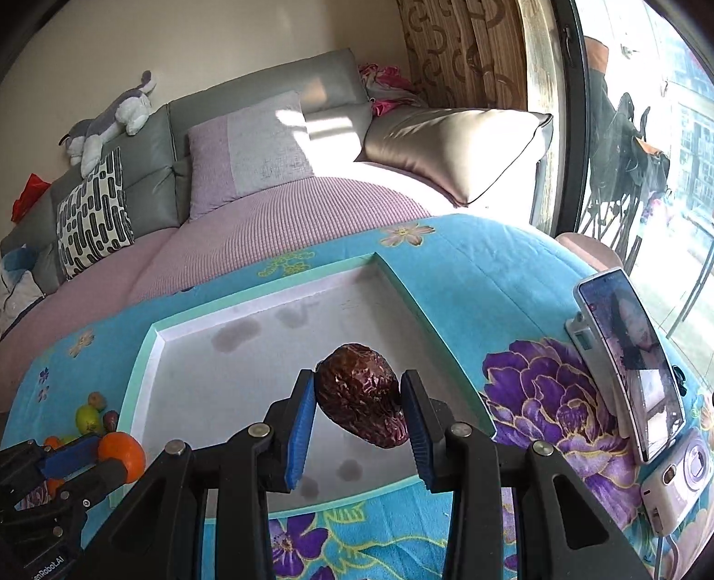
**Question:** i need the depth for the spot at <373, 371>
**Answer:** 4 inches

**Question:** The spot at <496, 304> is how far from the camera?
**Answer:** 10 inches

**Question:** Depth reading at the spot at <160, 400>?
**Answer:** 9 inches

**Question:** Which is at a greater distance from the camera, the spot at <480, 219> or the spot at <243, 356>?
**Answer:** The spot at <480, 219>

